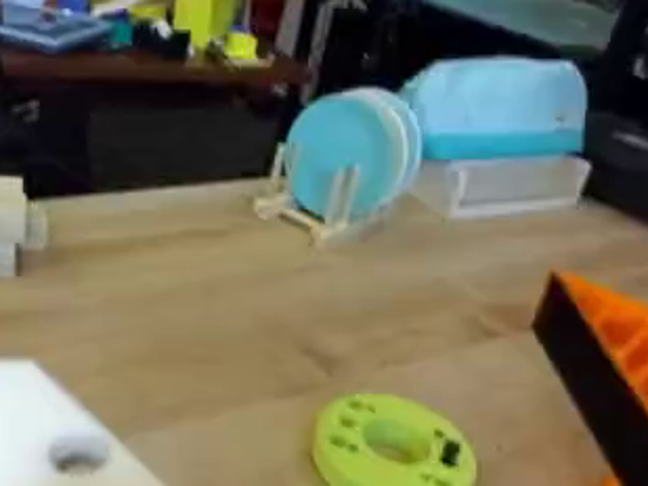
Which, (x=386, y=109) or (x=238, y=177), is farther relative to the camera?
(x=238, y=177)

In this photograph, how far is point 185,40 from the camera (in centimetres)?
161.2

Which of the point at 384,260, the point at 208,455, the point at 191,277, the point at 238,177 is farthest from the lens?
the point at 238,177

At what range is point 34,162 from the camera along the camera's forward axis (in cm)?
157.1

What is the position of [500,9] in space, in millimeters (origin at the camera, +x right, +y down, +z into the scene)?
(500, -681, 2374)

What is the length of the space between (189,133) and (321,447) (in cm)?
318.2

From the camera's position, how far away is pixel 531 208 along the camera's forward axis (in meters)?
0.87

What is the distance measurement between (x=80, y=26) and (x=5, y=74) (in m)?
0.25

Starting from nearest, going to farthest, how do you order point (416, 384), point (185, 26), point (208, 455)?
point (208, 455), point (416, 384), point (185, 26)

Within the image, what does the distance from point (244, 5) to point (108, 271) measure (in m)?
1.41

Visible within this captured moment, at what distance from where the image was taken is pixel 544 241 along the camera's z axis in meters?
0.80

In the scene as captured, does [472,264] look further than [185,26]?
No

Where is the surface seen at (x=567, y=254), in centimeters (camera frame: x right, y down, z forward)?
(22.6, 1.2, 77.9)

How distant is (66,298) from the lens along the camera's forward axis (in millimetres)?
528

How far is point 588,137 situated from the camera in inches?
38.11

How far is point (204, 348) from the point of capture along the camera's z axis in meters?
0.51

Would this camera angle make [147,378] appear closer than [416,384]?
Yes

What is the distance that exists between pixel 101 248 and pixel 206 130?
3.02 meters

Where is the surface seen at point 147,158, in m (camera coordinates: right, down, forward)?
(-0.727, -0.354, 3.099)

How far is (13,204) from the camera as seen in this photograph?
520mm

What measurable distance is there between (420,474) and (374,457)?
2.5 centimetres

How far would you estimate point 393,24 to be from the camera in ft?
7.50

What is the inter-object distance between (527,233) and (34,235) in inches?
19.11
